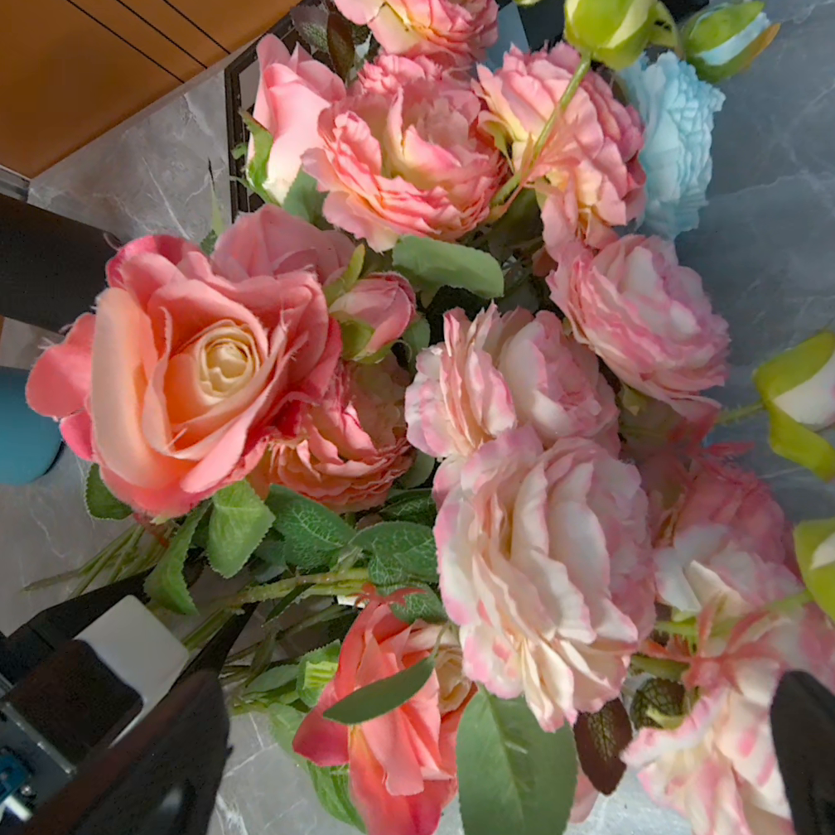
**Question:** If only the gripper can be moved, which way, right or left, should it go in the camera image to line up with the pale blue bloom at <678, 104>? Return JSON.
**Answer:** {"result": "right"}

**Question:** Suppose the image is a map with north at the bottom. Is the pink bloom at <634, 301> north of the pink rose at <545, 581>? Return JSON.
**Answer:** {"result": "no"}

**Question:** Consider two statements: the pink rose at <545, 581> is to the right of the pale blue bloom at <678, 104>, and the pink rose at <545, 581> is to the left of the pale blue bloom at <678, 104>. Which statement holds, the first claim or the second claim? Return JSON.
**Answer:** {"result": "the second claim"}

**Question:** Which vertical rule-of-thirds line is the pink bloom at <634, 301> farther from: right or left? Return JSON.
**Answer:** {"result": "left"}

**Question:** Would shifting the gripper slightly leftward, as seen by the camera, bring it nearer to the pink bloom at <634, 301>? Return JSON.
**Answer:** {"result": "no"}

